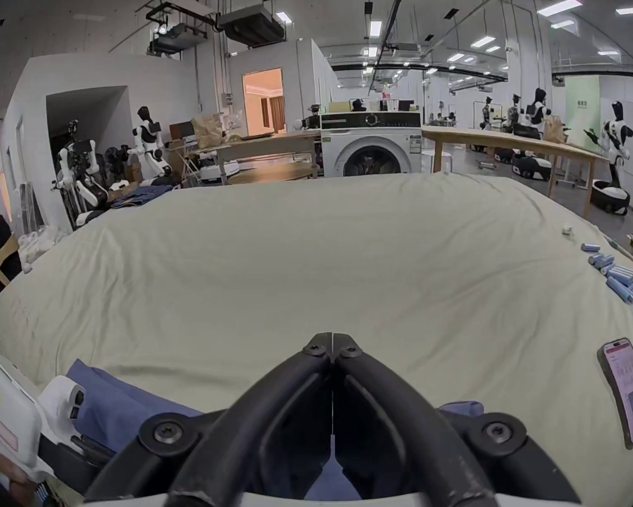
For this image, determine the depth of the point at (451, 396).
I'd say 18.0 cm.
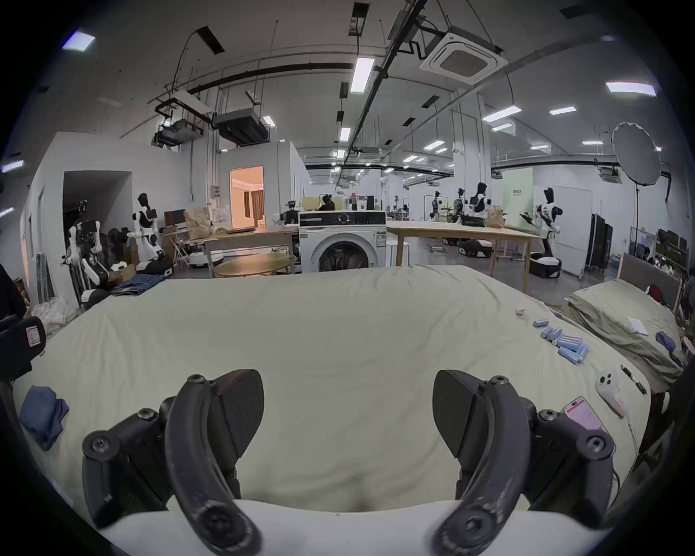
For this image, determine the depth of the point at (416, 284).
I'd say 75.4 cm.
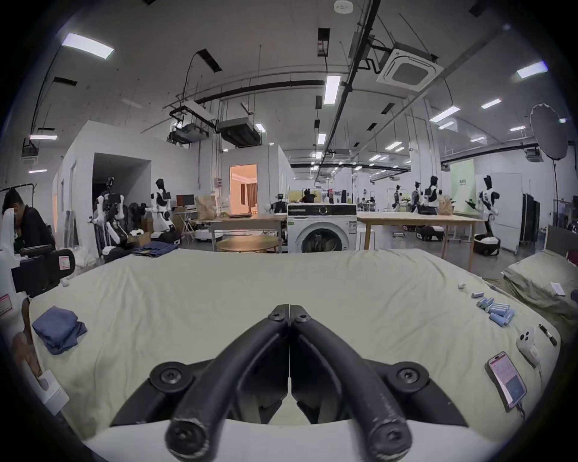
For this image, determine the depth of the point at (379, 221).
I'd say 130.2 cm.
